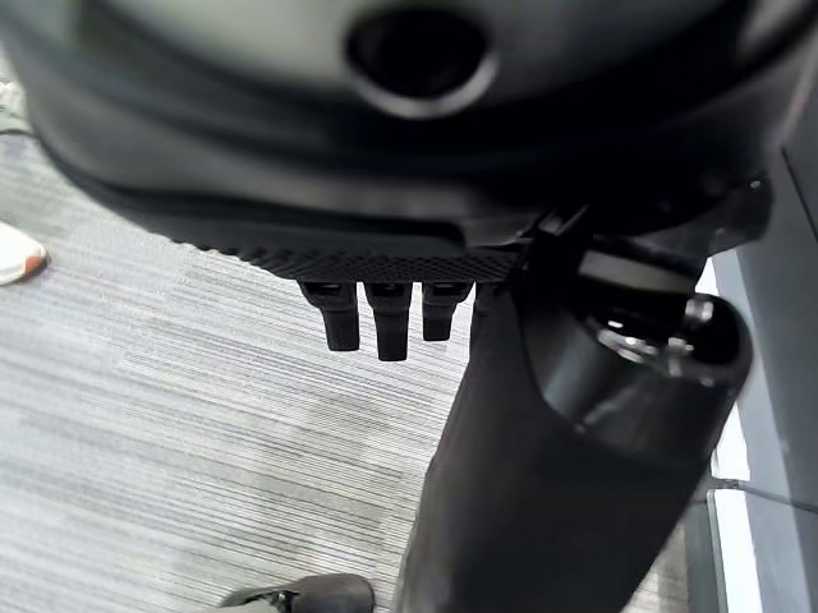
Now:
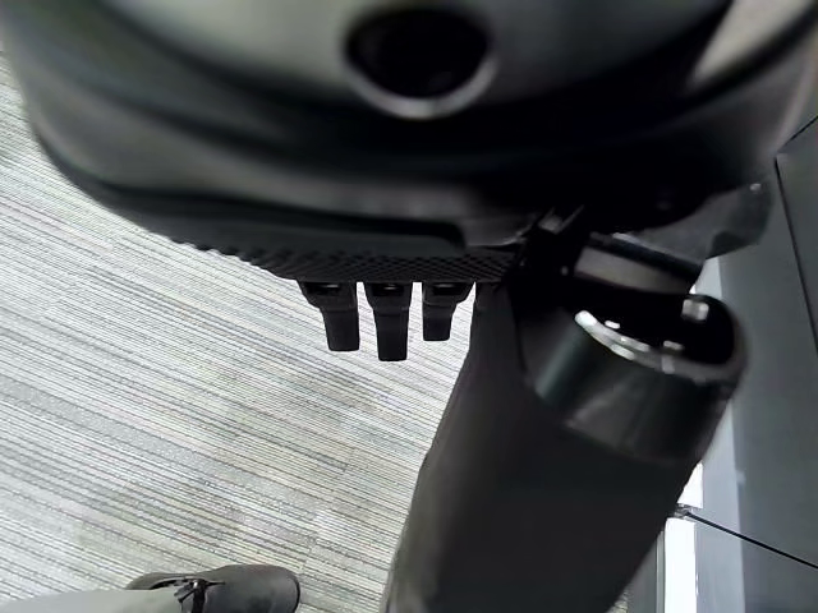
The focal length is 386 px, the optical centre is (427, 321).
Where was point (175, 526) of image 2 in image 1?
[255, 545]
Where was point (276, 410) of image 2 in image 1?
[331, 429]
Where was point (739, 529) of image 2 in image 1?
[789, 497]
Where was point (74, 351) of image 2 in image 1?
[146, 397]
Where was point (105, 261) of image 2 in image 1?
[162, 312]
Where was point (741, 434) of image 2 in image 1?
[780, 403]
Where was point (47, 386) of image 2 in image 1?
[126, 430]
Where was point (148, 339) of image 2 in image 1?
[210, 377]
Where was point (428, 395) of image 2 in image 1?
hidden
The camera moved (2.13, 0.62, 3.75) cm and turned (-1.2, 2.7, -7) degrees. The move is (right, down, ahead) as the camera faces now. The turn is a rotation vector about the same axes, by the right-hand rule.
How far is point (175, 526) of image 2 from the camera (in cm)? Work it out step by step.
Match in image 1: (255, 545)
Lens distortion: small
Corrected for the turn = (255, 545) rotated by (1.2, -2.7, 7) degrees = (209, 516)
Disparity in x = 209 - 175 = 34 px
Pixels from centre = 209 - 427 = -218 px
Depth = (focal length * move right - pixels from centre * move ahead) / disparity = (386 * 2.13 - (-218) * 3.75) / 34 = (822.18 - (-817.5)) / 34 = 1639.68 / 34 = 48.2 cm
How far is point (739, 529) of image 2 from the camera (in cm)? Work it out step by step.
Match in image 1: (789, 497)
Lens distortion: small
Corrected for the turn = (789, 497) rotated by (1.2, -2.7, 7) degrees = (731, 520)
Disparity in y = 520 - 529 = -9 px, too small to triangulate
Depth by eye: about 53.1 cm
